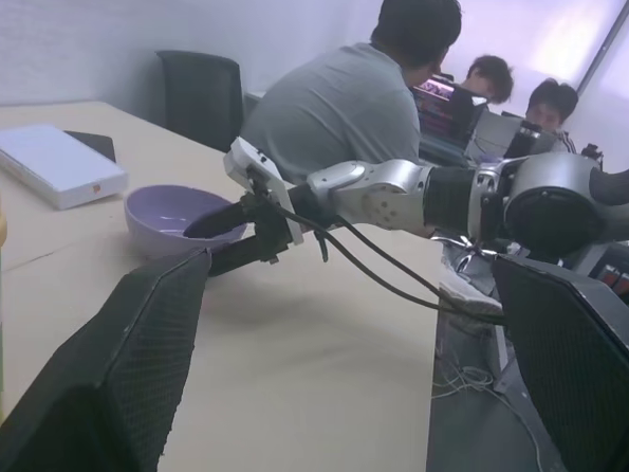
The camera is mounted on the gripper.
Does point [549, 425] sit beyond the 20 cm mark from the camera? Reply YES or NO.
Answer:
NO.
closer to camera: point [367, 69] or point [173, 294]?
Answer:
Point [173, 294].
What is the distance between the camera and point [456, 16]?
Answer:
About 101.3 cm.
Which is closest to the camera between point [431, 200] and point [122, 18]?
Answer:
Point [431, 200].
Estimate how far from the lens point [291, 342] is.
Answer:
About 37.4 cm.
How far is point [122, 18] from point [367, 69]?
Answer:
About 51.9 cm.
